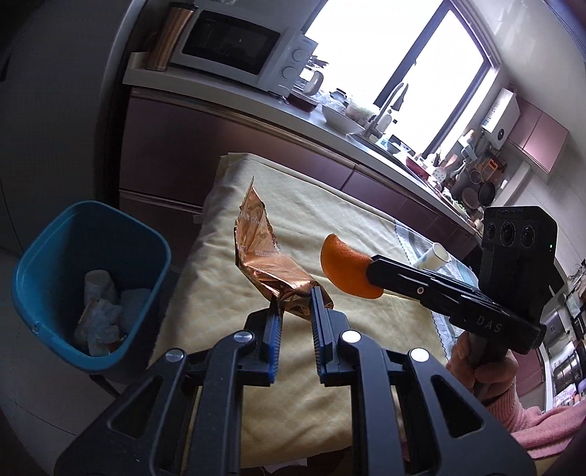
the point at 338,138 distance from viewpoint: 611 millimeters
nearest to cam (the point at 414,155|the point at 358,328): the point at 358,328
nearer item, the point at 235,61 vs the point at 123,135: the point at 123,135
